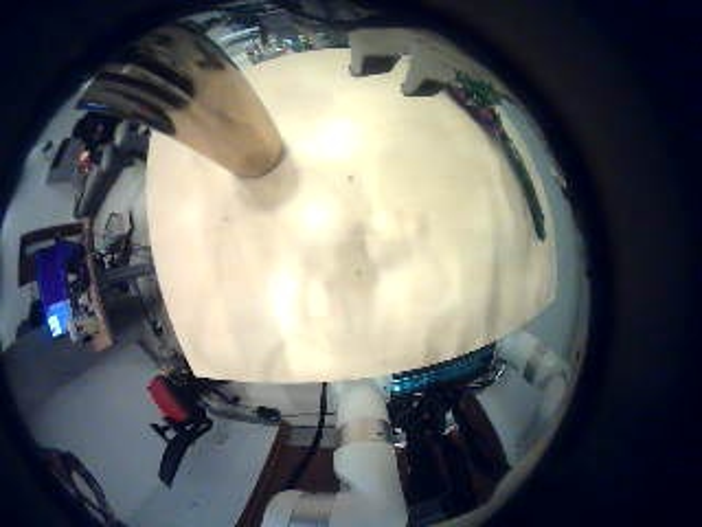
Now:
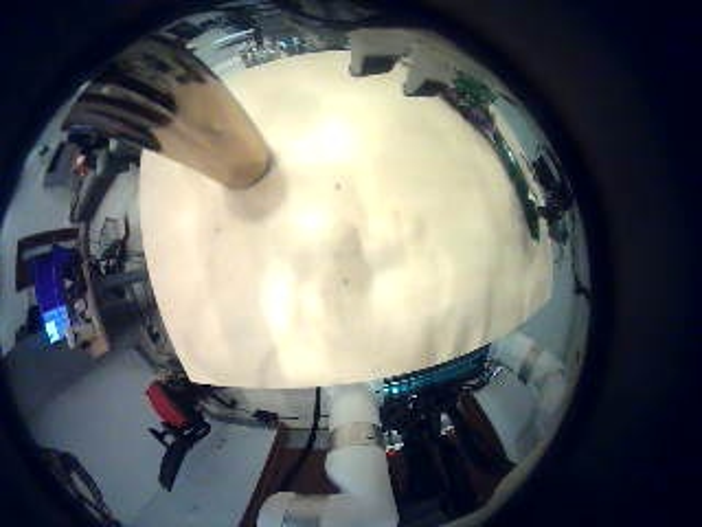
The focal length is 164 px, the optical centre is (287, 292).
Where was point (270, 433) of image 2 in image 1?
[272, 430]
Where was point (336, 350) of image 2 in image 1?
[343, 344]
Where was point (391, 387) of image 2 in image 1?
[393, 385]
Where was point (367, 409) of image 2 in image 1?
[375, 405]
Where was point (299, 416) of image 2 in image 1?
[299, 414]
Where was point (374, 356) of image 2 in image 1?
[381, 352]
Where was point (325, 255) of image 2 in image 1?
[335, 248]
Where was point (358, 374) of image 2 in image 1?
[365, 370]
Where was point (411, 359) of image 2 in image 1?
[415, 356]
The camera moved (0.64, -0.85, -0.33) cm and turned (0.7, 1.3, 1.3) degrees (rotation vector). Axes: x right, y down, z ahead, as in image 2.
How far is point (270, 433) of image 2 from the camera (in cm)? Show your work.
In image 1: (272, 430)
Lens distortion: too large to triangulate
Estimated depth ≈ 125.4 cm
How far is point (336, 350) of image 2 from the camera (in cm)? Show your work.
In image 1: (343, 344)
Lens distortion: small
Without the rotation = (343, 344) rotated by (-0.7, -1.3, -1.3) degrees = (340, 345)
Disparity in y = 345 - 350 = -5 px, too small to triangulate
Estimated depth ≈ 24.8 cm
